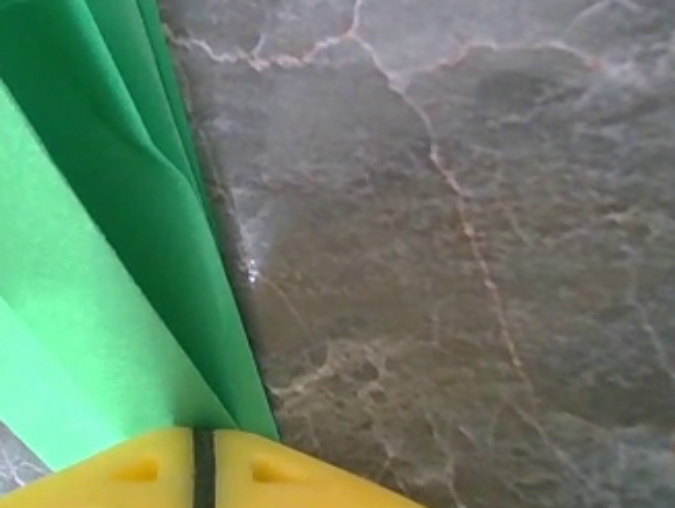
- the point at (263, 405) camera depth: 8.9cm.
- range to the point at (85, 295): 8.8cm.
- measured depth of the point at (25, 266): 9.0cm.
